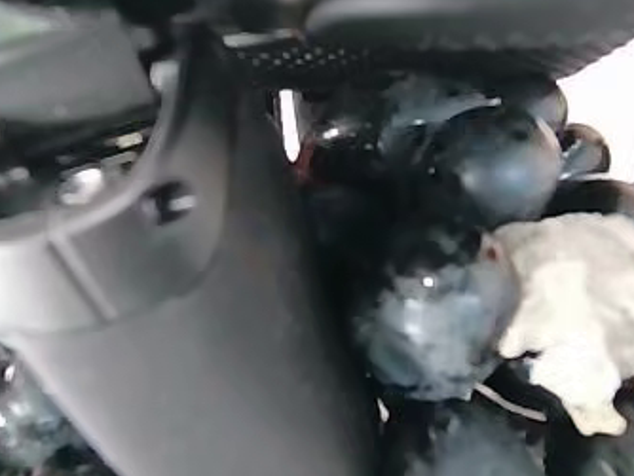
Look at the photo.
### Could you estimate how far the surface at <175, 385> is from the camera?
[A] 0.04 meters
[B] 0.10 meters
[C] 0.06 meters
[D] 0.02 meters
C

### Tell me how far into the scene the surface at <207, 332> sits, measured from the camera.
[A] 0.03 meters
[B] 0.06 meters
B

### what depth is the surface at <150, 209> at
[A] 0.01 meters
[B] 0.03 meters
[C] 0.05 meters
[D] 0.02 meters
C

